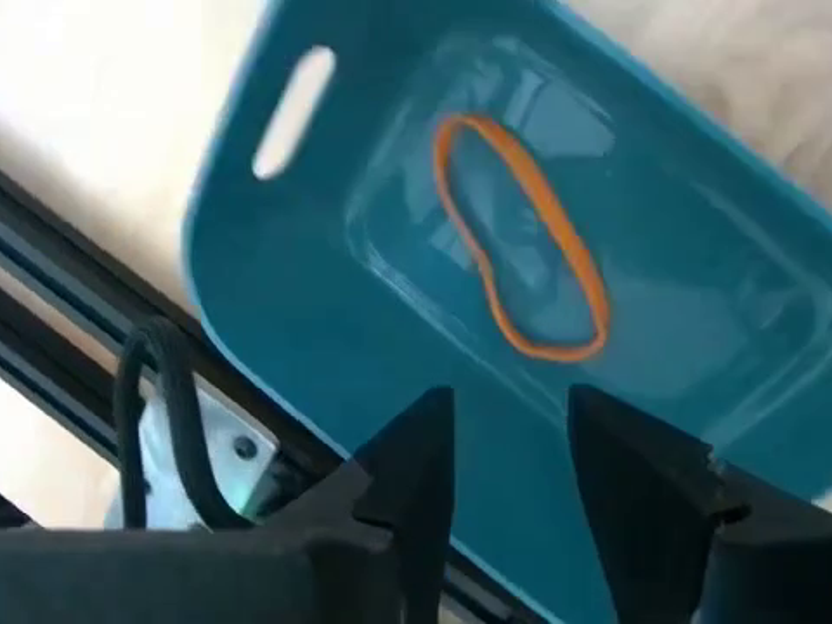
The distance from the fingertips to the blue basket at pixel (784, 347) is 3 inches.
